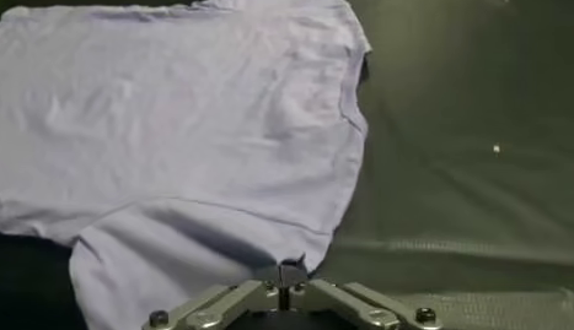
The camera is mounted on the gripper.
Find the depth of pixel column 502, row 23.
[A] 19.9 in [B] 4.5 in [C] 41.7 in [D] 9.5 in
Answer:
[A]
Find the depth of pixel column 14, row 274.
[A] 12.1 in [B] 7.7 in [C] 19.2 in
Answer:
[A]
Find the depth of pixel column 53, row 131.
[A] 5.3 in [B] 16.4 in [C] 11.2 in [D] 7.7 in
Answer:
[B]
